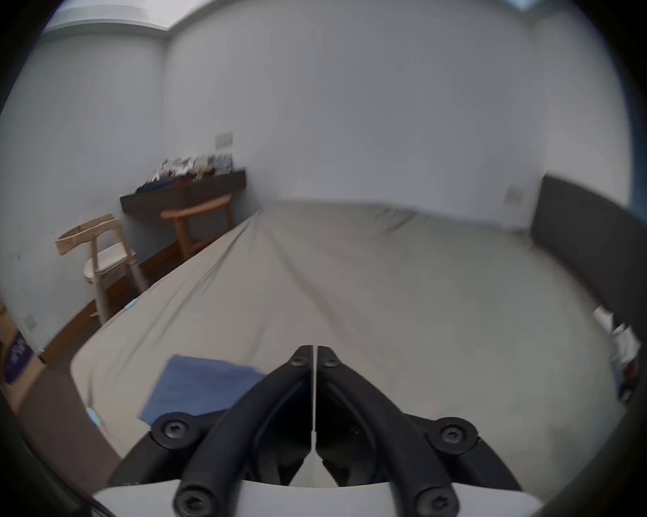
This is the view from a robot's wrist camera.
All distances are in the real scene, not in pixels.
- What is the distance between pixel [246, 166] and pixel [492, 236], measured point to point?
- 193 centimetres
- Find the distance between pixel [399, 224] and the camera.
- 124 centimetres
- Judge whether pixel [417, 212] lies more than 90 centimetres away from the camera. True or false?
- True
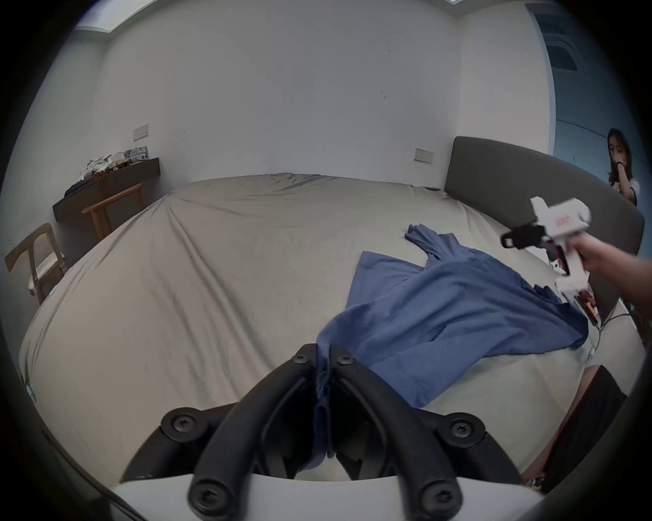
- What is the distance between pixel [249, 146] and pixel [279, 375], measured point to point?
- 137 centimetres
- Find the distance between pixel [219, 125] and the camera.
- 93 centimetres
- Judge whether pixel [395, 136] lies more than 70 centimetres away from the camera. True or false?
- True
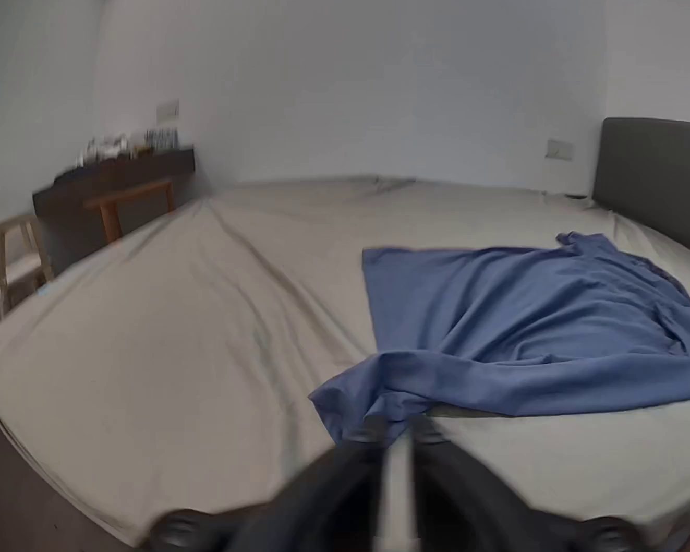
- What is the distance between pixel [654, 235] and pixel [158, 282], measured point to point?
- 146 centimetres
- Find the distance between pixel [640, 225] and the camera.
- 75 centimetres
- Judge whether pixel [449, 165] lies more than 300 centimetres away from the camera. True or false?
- False
